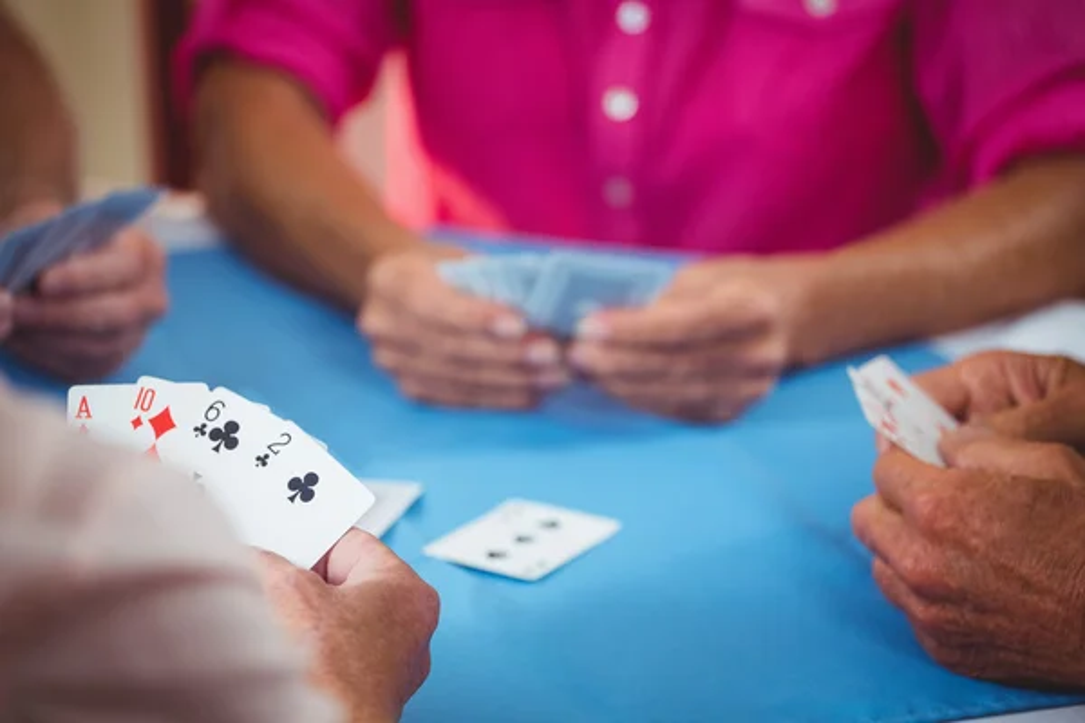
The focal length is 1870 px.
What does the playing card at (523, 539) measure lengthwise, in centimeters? Somewhere around 9.2 cm.
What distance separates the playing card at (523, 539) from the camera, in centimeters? It's 87.6 cm away.
